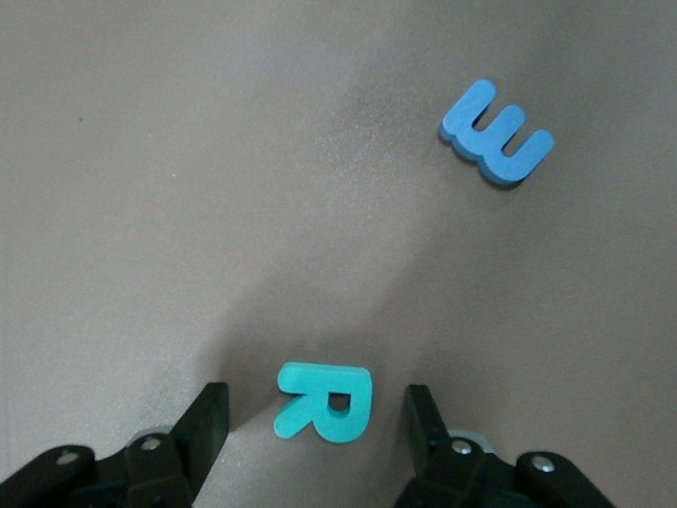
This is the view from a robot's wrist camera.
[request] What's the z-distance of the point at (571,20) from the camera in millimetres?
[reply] 156
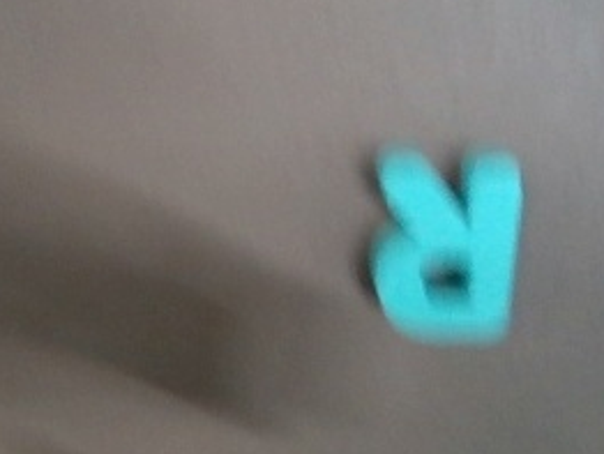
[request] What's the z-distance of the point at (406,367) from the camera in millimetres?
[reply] 190
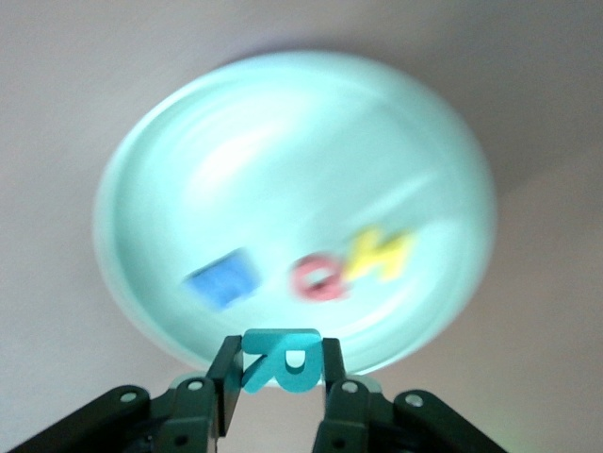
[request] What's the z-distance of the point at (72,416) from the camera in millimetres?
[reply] 99
